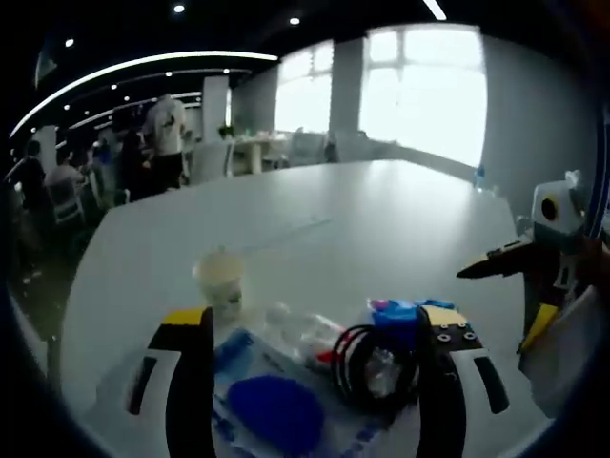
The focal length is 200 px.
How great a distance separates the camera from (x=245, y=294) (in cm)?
30.0

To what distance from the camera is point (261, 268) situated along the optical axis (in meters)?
0.361

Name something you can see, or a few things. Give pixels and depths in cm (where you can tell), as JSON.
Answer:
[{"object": "white table", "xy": [381, 219], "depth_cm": 57.8}, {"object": "clear plastic bag", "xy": [305, 334]}, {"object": "white paper cup", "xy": [217, 281]}, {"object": "black coiled cable", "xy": [374, 364]}, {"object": "long white strip", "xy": [286, 234], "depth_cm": 47.7}, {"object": "blue pouch", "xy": [276, 412]}]

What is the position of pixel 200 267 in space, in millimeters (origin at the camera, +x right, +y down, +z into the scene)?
(-153, 59, 242)

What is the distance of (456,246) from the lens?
0.453m

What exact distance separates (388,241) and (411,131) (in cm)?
221.7

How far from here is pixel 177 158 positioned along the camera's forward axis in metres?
1.754

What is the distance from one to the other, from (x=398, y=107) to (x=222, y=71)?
4508 millimetres

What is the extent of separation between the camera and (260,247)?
422 mm

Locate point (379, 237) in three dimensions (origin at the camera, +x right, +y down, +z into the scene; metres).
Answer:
(0.167, 0.032, 0.486)

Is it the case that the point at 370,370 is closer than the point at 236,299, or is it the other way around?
the point at 370,370

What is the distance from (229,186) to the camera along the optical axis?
789mm

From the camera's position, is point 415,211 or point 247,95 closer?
point 415,211

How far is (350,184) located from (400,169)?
749 millimetres

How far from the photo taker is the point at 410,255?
0.419 meters

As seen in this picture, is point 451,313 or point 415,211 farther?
point 415,211

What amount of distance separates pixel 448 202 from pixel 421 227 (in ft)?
1.329

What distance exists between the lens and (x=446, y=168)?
1852mm
